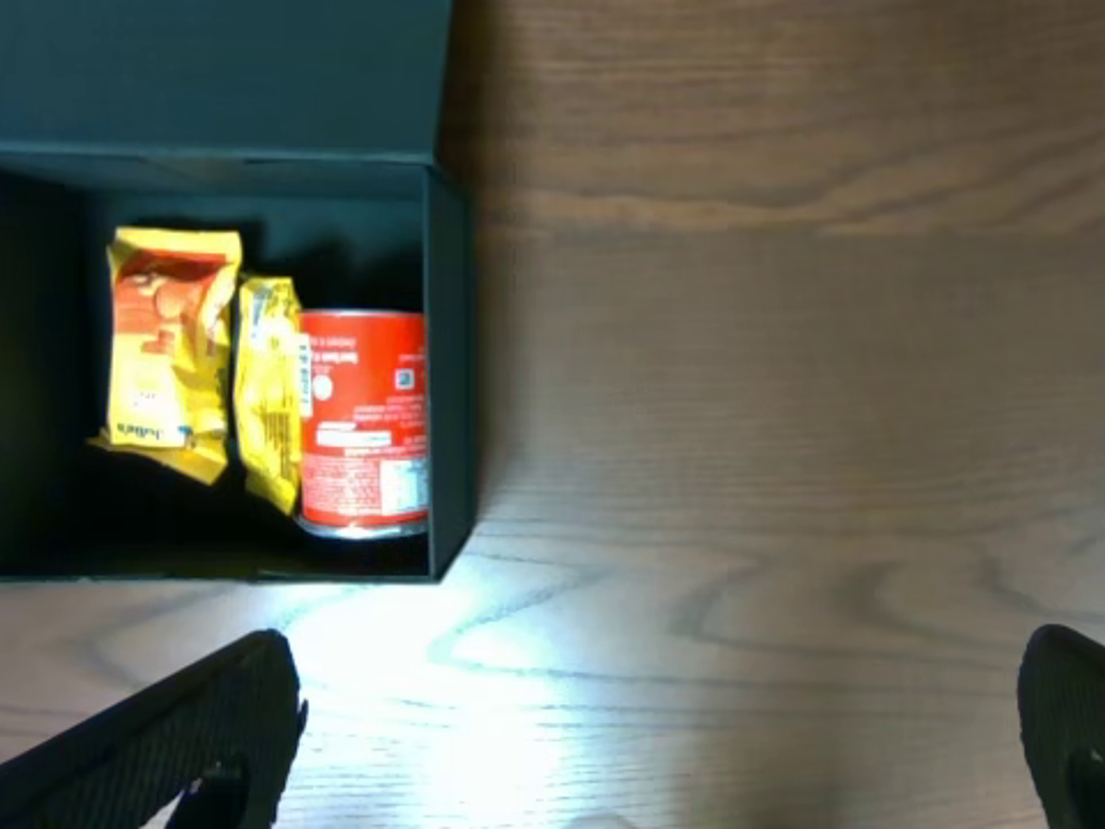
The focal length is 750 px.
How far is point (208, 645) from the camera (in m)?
0.410
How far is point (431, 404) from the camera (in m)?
0.323
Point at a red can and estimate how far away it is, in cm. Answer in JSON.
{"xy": [364, 413], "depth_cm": 33.3}
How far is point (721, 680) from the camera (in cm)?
42.5
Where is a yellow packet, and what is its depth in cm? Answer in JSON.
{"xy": [272, 369], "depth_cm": 35.0}
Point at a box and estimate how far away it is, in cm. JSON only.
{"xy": [171, 113], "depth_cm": 29.8}
